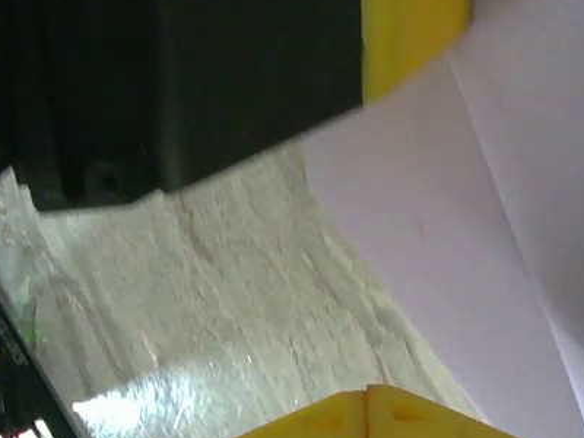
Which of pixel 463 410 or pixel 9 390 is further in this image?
pixel 9 390

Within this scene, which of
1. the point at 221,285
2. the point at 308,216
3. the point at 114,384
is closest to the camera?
the point at 308,216

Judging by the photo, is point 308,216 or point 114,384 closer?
point 308,216

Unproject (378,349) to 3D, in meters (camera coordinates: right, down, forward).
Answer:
(0.023, 0.034, 0.150)

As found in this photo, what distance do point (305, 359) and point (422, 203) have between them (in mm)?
67

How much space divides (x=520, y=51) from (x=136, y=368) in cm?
21.4

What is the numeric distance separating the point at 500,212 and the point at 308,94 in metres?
0.053

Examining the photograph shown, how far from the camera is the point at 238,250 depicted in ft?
0.623

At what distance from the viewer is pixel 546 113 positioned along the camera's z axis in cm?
10.6

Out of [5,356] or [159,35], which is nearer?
[159,35]

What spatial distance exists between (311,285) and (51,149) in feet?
0.296

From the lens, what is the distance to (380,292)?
0.146m

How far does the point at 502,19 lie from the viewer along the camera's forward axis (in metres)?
0.109

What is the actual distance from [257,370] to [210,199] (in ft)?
0.193

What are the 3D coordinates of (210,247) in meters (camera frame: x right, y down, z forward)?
(-0.027, 0.010, 0.201)

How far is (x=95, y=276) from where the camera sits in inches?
10.91

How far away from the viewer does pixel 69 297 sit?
0.306m

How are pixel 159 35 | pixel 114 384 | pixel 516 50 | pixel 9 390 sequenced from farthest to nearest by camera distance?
1. pixel 9 390
2. pixel 114 384
3. pixel 516 50
4. pixel 159 35

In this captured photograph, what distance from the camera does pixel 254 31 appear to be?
0.085 meters

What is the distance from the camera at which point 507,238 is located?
0.383ft

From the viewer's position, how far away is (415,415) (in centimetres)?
8.0

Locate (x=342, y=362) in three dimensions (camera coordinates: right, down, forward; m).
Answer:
(0.014, 0.041, 0.162)

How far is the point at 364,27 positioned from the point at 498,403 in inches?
3.46
